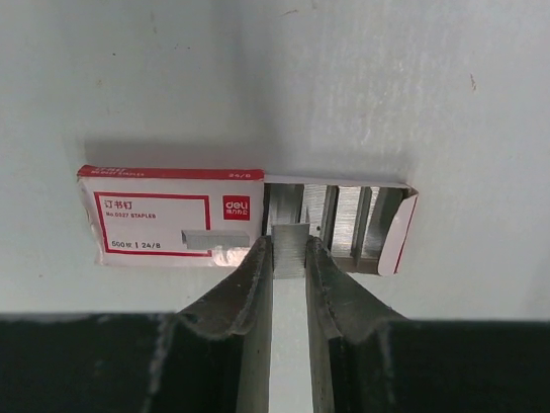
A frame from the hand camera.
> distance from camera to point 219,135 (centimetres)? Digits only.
14
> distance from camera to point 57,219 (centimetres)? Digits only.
16
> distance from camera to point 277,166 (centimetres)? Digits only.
15
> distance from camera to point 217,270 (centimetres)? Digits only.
17
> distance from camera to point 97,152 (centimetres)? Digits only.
15
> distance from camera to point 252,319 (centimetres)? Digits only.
8
